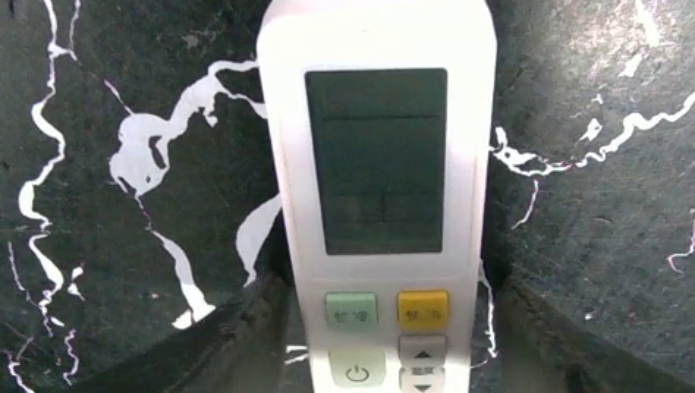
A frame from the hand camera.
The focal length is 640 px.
Would you say the point at 503,263 or the point at 245,100 is farther from the camera?
Answer:
The point at 503,263.
quick q: the point at 550,285 under 0.2 m from the cam?
Answer:
Yes.
Estimate the camera's range to the point at 430,122.
Answer:
0.101 m.
How far away does the point at 167,208 sit from the point where this was shot?
Answer:
0.139 m.
Please tell me the depth of the point at 324,179 as seen from the camera.
Answer:
0.110 m.
What's the range from the camera to the point at 327,170?
Answer:
0.108 m.
So how far is the point at 503,263 from the point at 167,208?
Answer:
0.075 m.
What distance is there between the point at 327,170 and the point at 245,100?
Answer:
0.024 m.
